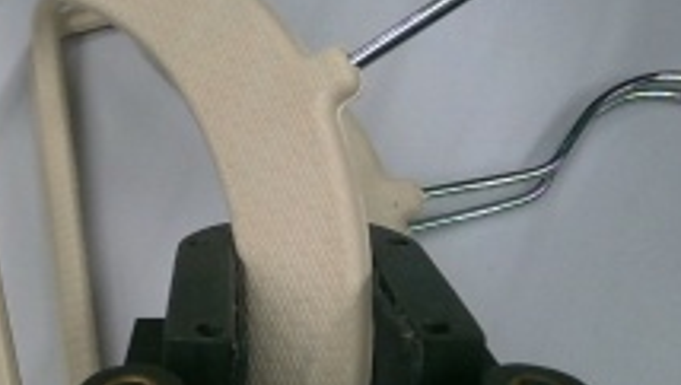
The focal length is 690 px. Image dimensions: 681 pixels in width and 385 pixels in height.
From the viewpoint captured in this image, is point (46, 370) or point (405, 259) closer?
point (405, 259)

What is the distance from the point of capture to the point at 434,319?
80 millimetres

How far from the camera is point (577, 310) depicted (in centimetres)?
14.1

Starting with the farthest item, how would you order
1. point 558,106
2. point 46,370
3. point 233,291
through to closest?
point 558,106 → point 46,370 → point 233,291

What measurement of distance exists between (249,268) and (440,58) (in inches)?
3.46

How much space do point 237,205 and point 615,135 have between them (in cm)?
9.4

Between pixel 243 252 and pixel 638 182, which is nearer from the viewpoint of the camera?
pixel 243 252

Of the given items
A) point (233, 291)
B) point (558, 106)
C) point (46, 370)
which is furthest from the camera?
point (558, 106)

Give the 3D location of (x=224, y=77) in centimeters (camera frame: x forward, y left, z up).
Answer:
(9.7, 1.6, 1.6)

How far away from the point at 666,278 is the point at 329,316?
84mm

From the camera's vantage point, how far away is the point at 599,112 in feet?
0.513

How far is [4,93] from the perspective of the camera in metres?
0.161

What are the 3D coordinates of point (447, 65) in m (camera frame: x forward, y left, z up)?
(0.162, -0.023, 0.028)

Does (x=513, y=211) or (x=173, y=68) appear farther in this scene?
(x=513, y=211)

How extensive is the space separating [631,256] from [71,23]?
0.447 feet

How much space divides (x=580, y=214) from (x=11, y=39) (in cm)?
13.9

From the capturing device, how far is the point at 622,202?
0.492 feet

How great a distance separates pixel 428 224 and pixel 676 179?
5.0 centimetres

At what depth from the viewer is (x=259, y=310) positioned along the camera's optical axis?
9.1 centimetres

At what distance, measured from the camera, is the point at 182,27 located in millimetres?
100

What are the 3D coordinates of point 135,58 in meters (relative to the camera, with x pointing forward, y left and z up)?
(0.164, 0.050, 0.033)

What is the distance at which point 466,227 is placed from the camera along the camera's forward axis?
0.148m

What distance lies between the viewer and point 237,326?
79 millimetres
